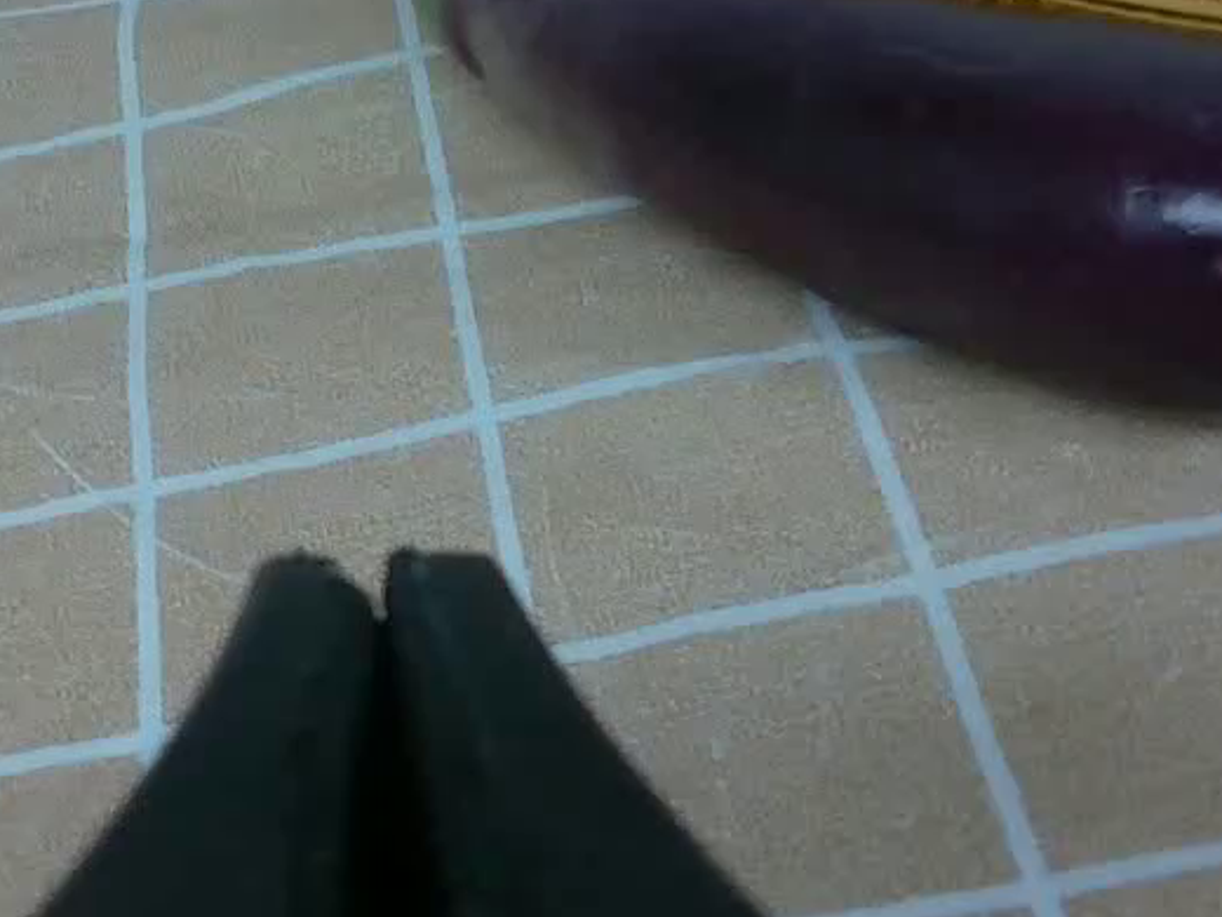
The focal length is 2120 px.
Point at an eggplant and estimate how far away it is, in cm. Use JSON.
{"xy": [1147, 210], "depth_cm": 23.7}
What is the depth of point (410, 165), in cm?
33.0
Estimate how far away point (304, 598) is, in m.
0.108
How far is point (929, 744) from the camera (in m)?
0.240
